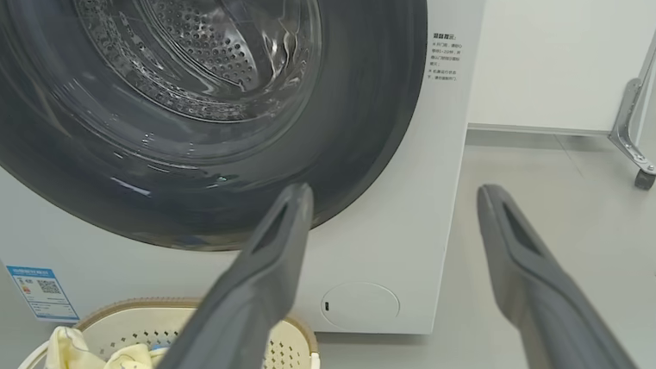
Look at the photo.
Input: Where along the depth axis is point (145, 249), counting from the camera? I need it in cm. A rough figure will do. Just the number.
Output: 54
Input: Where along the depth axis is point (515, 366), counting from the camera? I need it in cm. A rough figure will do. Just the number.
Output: 58
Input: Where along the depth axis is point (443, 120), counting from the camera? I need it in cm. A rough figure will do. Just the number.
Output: 41
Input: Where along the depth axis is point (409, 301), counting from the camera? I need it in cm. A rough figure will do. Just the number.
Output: 56
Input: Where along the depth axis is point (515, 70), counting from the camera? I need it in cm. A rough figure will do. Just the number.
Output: 99
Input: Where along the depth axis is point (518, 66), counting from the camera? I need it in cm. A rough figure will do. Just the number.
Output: 98
